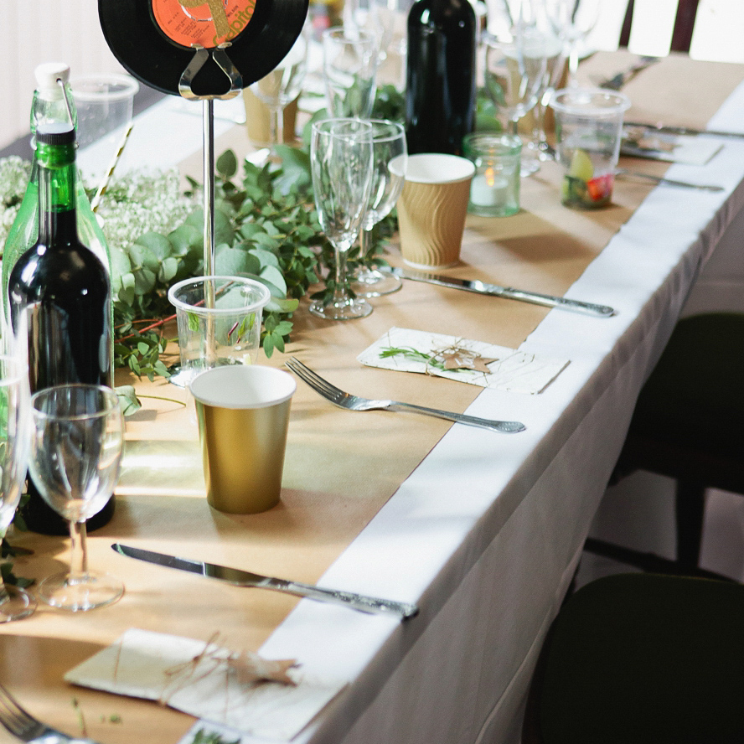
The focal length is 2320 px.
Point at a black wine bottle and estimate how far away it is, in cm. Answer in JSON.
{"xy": [60, 288], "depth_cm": 161.1}
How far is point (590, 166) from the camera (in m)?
2.332
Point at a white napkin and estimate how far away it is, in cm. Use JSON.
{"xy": [204, 684], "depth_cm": 146.5}
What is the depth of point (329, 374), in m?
1.918
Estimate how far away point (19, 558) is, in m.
1.615
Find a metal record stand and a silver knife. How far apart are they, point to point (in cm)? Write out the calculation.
Metal record stand: pixel (209, 162), depth ≈ 188.3 cm
Silver knife: pixel (270, 584), depth ≈ 156.9 cm
Gap across the image ≈ 28.7 cm
Depth gap = 188.3 - 156.9 = 31.4 cm
Distance = √(gap across the image² + depth gap²) = √(28.7² + 31.4²) = 42.5 cm
